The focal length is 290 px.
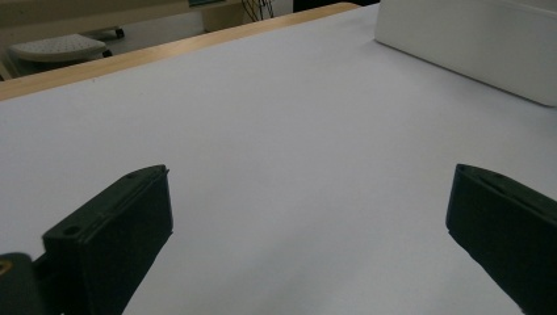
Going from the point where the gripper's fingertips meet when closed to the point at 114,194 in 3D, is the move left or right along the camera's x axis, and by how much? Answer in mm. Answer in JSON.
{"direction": "left", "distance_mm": 51}

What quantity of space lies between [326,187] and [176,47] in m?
0.360

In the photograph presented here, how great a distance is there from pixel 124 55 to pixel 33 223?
1.024ft

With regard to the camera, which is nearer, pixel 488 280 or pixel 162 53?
pixel 488 280

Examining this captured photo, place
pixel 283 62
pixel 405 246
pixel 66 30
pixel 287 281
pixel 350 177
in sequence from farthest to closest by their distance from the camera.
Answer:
pixel 66 30, pixel 283 62, pixel 350 177, pixel 405 246, pixel 287 281

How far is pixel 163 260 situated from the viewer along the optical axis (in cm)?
17.8

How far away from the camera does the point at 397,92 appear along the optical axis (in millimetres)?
345

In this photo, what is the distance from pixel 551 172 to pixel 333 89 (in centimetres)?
22.1

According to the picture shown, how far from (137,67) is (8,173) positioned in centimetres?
18.9

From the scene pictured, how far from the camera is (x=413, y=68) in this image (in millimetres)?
395

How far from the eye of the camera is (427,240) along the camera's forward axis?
19.8 cm

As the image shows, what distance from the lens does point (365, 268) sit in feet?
0.593

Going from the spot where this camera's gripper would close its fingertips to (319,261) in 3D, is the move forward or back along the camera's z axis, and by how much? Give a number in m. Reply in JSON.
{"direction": "forward", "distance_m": 0.069}

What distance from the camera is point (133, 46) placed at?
173.7 centimetres

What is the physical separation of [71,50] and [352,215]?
1759mm

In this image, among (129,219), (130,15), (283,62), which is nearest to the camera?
(129,219)

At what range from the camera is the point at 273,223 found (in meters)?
0.202

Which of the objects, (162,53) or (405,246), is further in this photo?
(162,53)

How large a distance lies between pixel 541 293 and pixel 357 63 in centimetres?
37.4

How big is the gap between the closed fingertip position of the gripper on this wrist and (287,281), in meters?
0.090

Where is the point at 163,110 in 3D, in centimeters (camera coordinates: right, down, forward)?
(-12.0, -4.9, 29.5)

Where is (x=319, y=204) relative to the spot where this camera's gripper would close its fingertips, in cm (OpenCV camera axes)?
(2.2, 2.8, 10.3)

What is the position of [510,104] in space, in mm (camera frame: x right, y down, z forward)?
(277, -64, 337)

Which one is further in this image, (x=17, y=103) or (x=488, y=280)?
(x=17, y=103)

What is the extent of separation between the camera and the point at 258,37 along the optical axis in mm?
449

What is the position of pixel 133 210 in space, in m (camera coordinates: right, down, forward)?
(-0.037, 0.013, 0.072)

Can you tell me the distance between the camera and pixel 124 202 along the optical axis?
70 millimetres
